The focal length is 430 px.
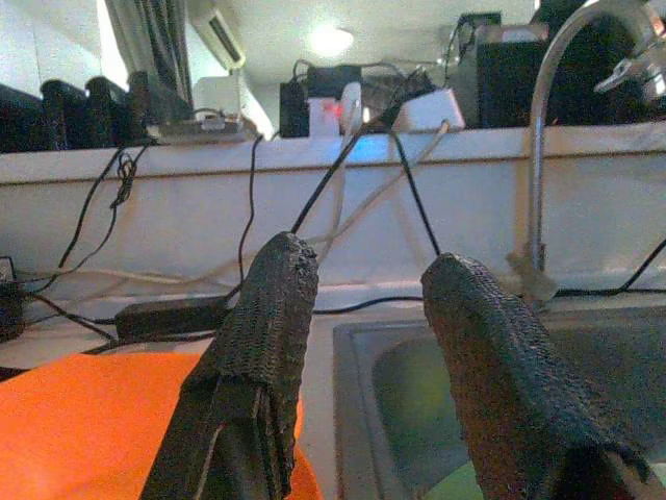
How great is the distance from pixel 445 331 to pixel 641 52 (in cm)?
37.8

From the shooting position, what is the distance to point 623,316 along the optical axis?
51.9 centimetres

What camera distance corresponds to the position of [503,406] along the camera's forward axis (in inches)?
2.57

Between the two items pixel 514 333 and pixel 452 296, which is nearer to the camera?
pixel 514 333

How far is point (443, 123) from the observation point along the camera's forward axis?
0.522m

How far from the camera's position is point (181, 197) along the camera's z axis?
0.565 m

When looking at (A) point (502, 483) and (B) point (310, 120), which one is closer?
(A) point (502, 483)

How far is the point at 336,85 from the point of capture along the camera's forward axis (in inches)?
23.41

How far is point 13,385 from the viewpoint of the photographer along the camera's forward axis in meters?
0.247

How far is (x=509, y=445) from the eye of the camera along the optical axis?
64mm

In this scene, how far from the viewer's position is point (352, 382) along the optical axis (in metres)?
0.382

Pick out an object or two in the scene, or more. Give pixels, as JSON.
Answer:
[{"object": "orange bowl", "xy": [95, 418]}]

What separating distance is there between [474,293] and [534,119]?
50.8 centimetres

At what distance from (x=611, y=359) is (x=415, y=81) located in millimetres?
435

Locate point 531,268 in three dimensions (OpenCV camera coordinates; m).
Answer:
(0.234, 0.020, 0.503)

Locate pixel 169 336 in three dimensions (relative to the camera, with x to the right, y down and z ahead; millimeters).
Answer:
(-206, 105, 516)

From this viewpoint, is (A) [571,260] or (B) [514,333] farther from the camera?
(A) [571,260]

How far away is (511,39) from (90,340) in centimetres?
73.2
